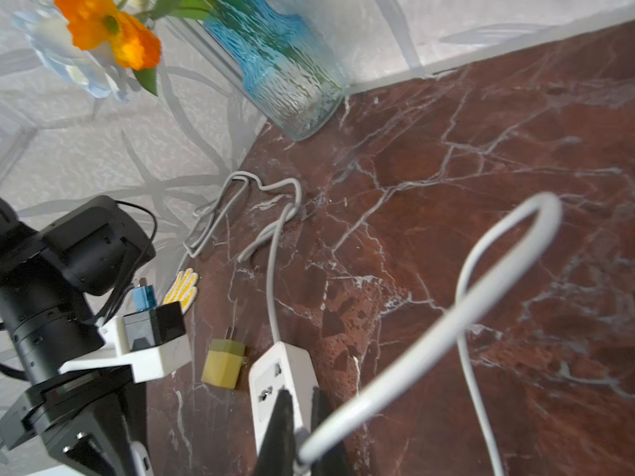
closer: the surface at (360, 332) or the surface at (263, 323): surface at (360, 332)
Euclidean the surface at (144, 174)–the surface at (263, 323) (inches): 17.7
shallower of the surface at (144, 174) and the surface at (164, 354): surface at (164, 354)
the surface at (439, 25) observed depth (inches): 12.4
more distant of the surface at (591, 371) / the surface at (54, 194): surface at (54, 194)
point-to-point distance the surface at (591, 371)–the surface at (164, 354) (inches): 9.5
